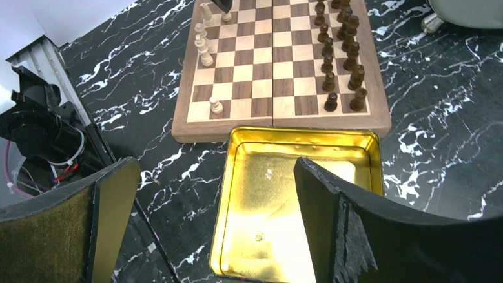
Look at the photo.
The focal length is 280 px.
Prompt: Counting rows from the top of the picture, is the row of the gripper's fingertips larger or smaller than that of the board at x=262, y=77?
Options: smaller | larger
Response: larger

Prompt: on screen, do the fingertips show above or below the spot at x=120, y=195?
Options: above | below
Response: above

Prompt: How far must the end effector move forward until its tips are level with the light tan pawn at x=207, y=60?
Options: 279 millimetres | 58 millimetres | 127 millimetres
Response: 279 millimetres

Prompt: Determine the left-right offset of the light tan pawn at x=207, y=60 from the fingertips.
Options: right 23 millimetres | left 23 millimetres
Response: left 23 millimetres

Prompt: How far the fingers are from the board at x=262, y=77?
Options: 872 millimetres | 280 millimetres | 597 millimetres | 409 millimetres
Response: 280 millimetres

